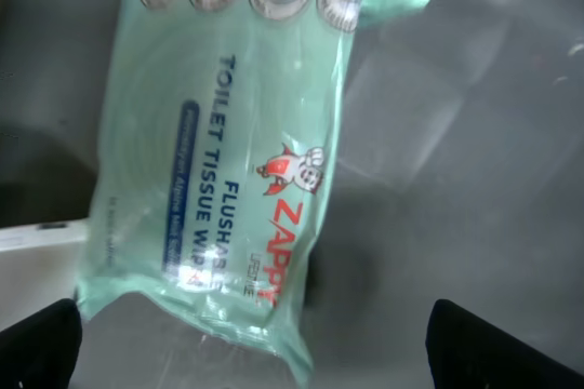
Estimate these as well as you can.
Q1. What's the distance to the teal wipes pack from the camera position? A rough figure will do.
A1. 3 inches

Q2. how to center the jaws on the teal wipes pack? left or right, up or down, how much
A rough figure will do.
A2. left by 0 inches and up by 2 inches

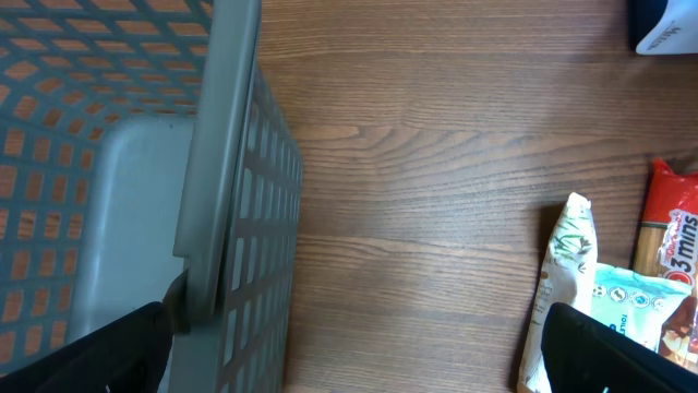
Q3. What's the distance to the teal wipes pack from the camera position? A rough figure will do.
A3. 12 inches

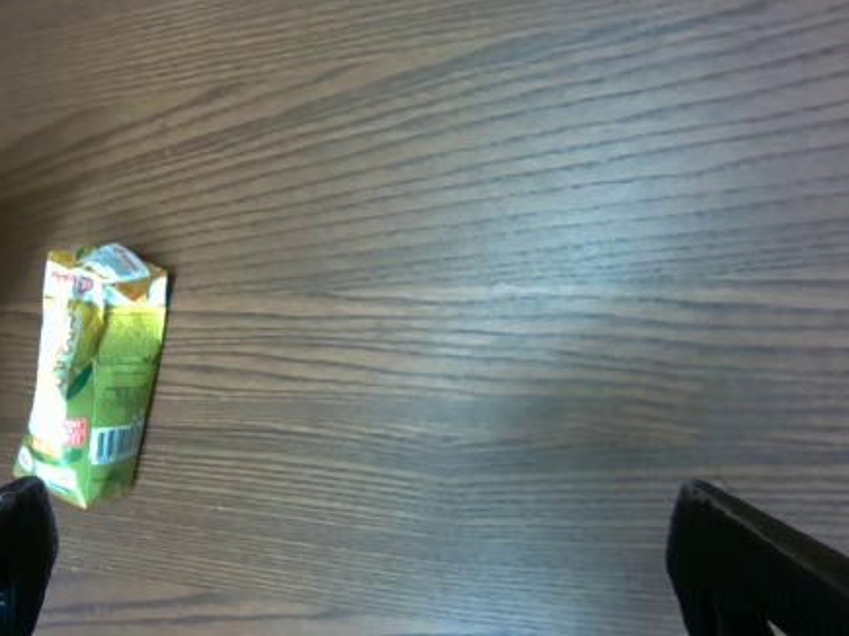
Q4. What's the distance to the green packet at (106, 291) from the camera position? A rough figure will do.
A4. 13 inches

